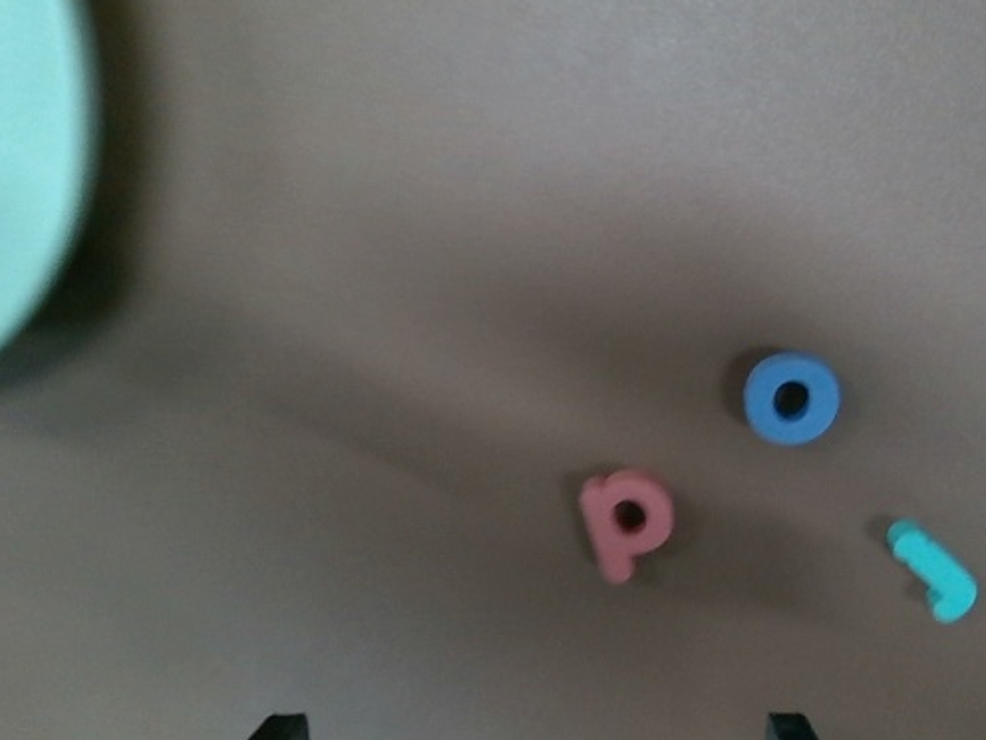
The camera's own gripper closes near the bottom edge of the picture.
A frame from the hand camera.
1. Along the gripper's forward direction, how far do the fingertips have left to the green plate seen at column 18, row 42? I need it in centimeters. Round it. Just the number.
4
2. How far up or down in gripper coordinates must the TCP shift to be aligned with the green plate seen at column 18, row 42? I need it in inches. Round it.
up 6
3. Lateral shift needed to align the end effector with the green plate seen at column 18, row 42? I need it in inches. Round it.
left 5
